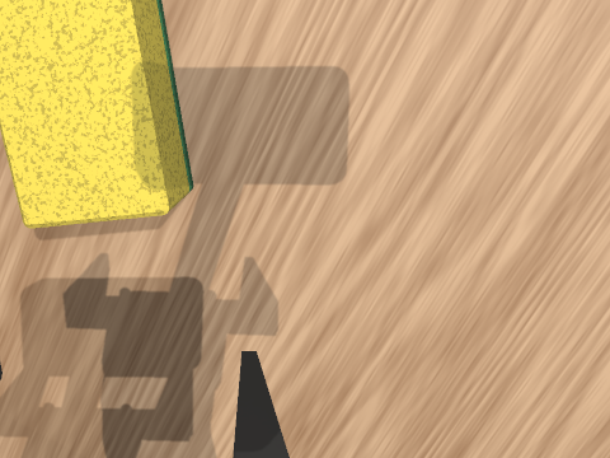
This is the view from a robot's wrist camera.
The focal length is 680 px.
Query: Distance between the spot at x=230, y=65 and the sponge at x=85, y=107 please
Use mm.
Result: 63 mm
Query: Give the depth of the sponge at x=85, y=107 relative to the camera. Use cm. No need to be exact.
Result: 25 cm
